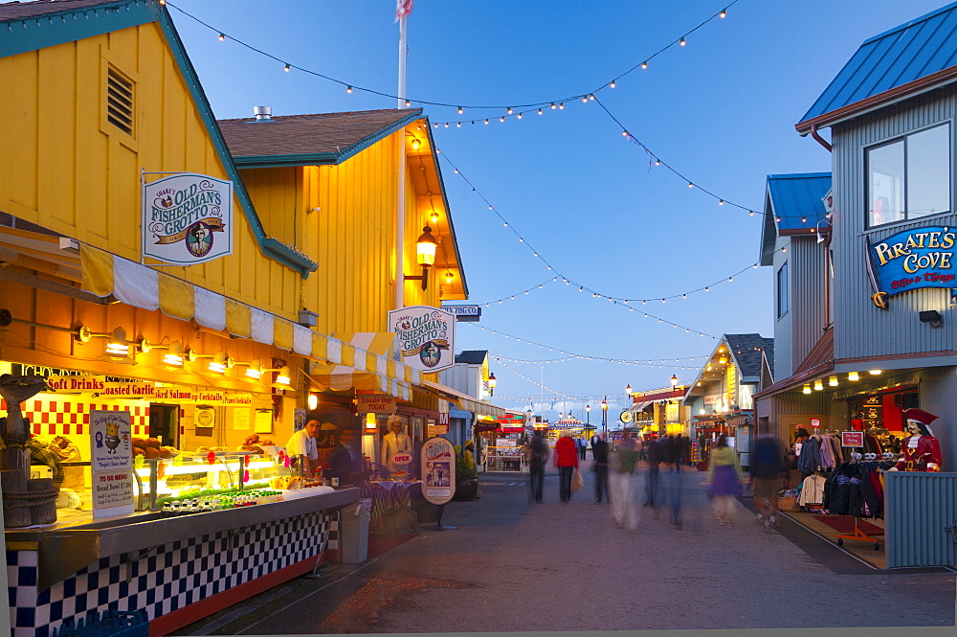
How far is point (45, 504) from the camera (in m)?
5.941
